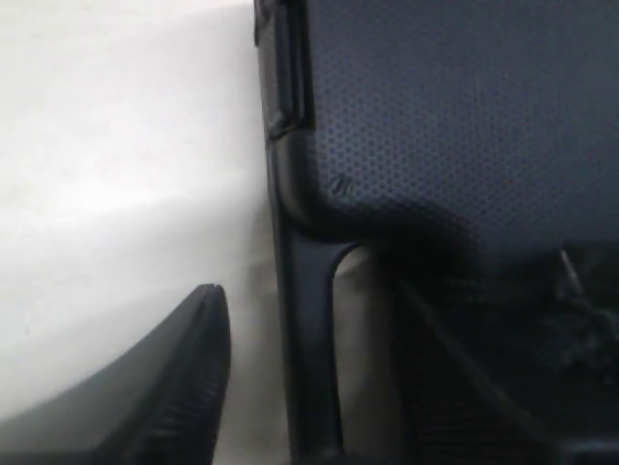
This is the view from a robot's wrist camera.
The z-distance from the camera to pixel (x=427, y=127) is 11.2 cm.
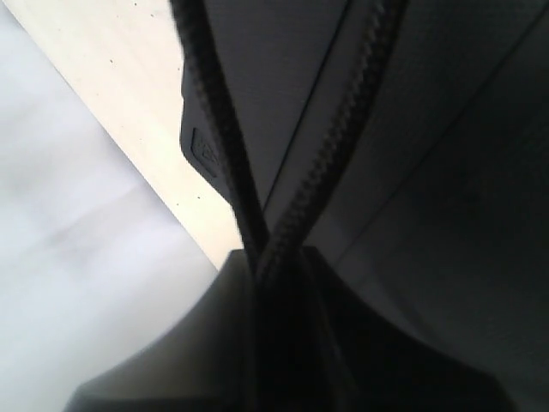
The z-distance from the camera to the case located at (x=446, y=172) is 11.1 cm.
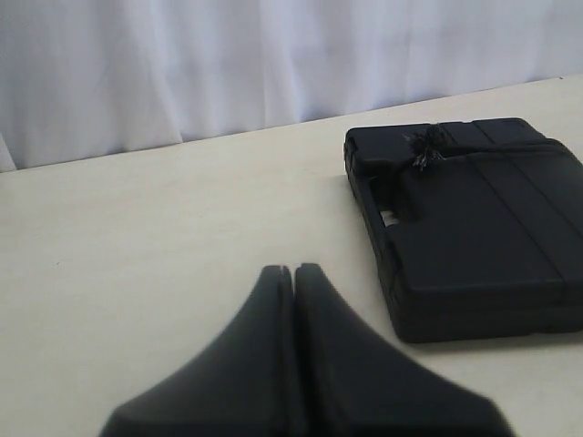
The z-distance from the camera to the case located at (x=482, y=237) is 34.0 cm.
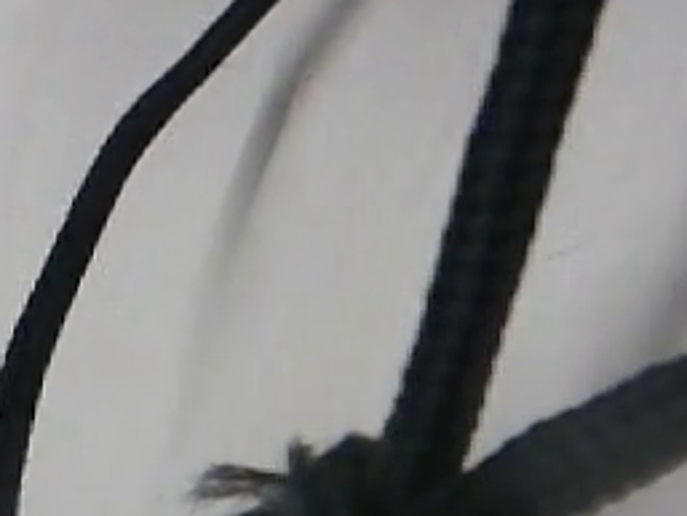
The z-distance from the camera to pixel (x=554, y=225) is 25.2 cm.
